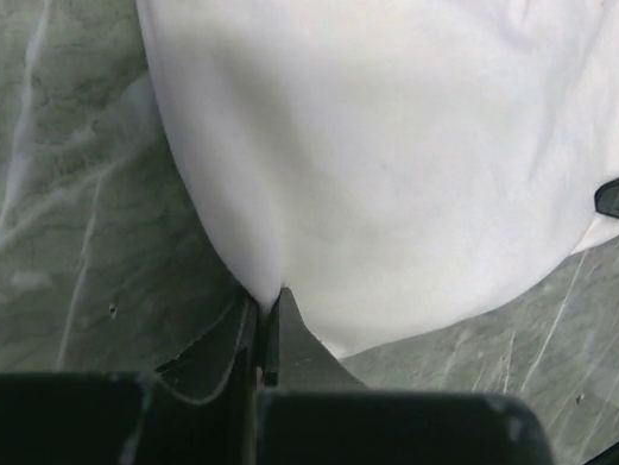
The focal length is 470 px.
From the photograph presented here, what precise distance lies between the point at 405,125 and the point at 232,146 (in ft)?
0.200

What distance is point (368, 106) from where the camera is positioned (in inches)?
5.77

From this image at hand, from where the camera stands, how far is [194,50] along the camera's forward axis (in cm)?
11.7

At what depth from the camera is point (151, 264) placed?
13.4 cm

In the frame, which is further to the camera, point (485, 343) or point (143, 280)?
point (485, 343)

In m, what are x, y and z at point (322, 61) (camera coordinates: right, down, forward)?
(0.004, -0.049, 0.134)

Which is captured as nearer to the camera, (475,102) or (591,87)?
(475,102)

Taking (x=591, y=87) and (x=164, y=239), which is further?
(x=591, y=87)

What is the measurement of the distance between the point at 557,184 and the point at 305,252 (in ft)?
0.424

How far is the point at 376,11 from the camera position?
5.46 inches

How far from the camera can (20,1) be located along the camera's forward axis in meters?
0.101

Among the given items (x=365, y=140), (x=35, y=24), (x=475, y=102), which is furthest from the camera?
(x=475, y=102)

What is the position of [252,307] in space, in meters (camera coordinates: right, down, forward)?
(-0.015, 0.020, 0.121)

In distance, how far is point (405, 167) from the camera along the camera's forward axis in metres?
0.160

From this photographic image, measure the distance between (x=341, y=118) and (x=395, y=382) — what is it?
126 millimetres

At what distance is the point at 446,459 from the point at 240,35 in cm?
11.5

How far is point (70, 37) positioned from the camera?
0.108 meters

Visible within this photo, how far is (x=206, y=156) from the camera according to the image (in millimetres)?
127

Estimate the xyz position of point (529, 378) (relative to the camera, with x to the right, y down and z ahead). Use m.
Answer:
(0.130, 0.087, 0.278)

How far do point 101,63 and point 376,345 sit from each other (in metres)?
0.132

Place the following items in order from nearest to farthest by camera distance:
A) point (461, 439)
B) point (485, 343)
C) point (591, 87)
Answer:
point (461, 439)
point (591, 87)
point (485, 343)

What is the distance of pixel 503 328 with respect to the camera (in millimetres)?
247

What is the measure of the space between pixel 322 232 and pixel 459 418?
118mm
